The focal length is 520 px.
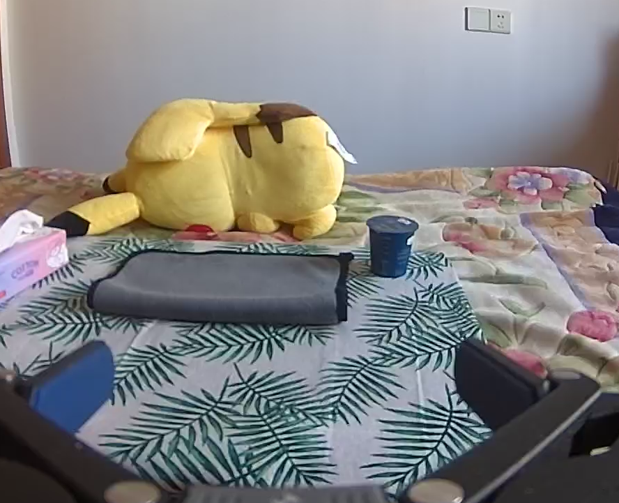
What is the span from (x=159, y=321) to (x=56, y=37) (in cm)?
171.1

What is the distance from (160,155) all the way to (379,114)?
1135 mm

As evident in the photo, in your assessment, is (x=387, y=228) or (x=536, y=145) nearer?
(x=387, y=228)

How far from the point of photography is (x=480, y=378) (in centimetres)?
11.5

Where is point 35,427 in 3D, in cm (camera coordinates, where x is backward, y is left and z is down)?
(-6.9, 4.2, 2.8)

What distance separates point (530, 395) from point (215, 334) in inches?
17.64

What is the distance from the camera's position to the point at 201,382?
437 mm

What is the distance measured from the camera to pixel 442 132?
5.788 ft

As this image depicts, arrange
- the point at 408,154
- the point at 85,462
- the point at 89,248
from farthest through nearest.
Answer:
the point at 408,154 > the point at 89,248 > the point at 85,462

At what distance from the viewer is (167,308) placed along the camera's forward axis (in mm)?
539

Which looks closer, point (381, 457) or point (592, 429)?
point (592, 429)

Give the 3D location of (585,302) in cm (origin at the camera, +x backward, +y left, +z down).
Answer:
(-62.0, -37.0, 7.2)

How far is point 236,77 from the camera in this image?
5.755 feet

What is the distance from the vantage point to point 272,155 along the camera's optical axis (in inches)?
32.38

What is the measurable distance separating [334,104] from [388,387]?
1.467 metres

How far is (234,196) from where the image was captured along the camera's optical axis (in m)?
0.840

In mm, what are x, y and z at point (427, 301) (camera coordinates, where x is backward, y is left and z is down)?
(-598, -139, 59)

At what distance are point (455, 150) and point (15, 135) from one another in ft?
5.811

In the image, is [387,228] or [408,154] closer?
[387,228]

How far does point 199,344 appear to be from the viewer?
1.626 ft

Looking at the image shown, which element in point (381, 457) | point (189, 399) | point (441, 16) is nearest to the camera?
point (381, 457)

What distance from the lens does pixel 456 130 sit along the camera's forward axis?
175.6 cm

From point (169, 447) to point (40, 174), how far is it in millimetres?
942
